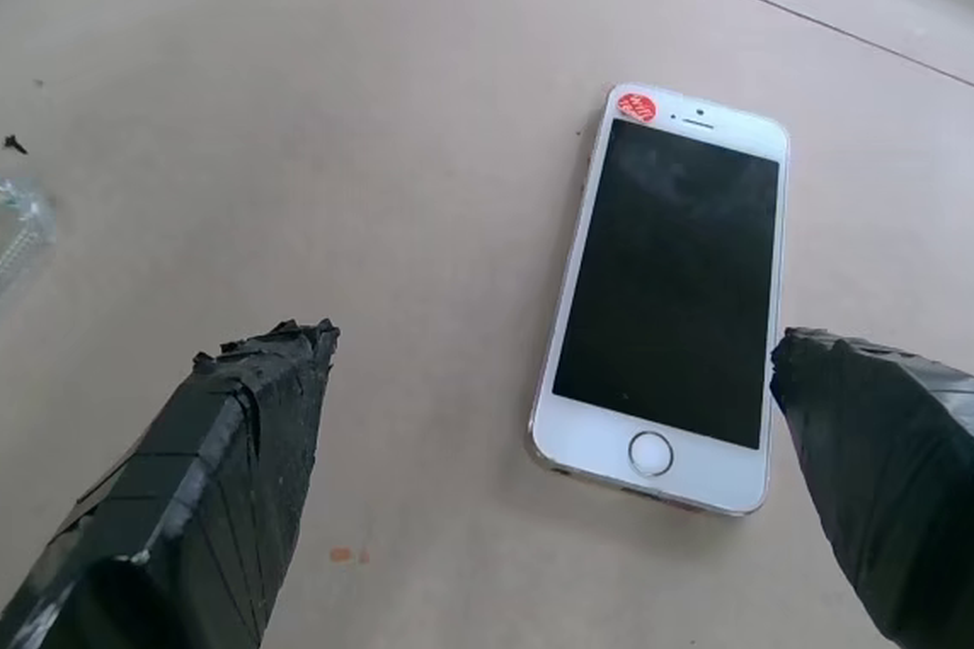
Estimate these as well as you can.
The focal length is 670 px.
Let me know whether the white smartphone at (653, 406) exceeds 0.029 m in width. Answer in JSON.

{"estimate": true}

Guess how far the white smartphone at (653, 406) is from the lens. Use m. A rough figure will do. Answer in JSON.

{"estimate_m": 0.16}

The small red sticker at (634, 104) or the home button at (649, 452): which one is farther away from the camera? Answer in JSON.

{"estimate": "small red sticker"}

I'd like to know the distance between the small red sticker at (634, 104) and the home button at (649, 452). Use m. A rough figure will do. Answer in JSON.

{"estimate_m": 0.10}

